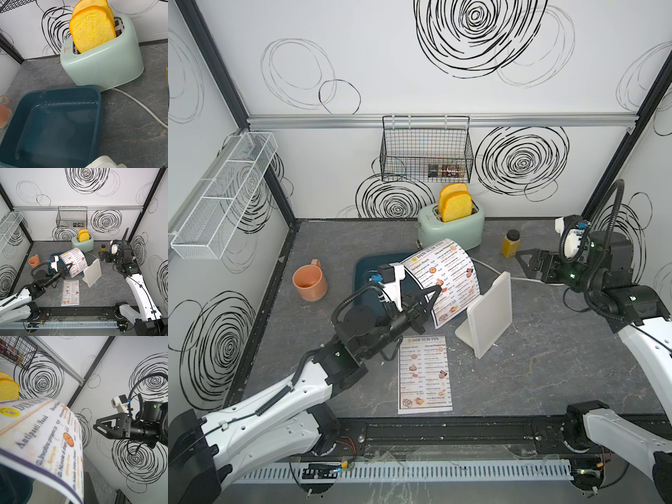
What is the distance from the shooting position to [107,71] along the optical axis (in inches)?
16.42

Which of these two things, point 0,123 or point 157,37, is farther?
point 0,123

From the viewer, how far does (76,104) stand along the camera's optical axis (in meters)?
0.525

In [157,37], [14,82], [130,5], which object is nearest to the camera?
[130,5]

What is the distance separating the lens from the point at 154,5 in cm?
45.5

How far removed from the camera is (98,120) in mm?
381

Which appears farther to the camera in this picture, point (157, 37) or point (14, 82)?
point (14, 82)

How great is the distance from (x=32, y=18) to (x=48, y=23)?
0.267 feet

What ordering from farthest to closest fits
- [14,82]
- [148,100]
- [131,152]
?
1. [14,82]
2. [148,100]
3. [131,152]

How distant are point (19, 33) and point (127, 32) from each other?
0.626m

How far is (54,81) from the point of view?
0.666 m

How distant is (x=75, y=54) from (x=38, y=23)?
1.258ft

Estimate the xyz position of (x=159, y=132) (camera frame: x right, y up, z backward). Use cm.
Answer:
(19.2, -11.6, -35.6)

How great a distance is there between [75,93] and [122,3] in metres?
0.315

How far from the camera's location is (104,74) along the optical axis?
42.7 centimetres

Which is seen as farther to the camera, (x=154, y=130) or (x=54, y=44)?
(x=54, y=44)

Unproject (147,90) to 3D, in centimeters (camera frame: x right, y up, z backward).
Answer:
(19.3, -1.9, -43.0)

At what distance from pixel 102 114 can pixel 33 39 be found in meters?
0.572

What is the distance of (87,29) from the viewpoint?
1.224 ft

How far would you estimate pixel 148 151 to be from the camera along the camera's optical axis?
1.135 ft

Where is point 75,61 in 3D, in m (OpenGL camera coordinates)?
(-0.022, 0.057, -0.403)

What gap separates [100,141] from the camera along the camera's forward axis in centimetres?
40.1

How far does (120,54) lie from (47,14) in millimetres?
408
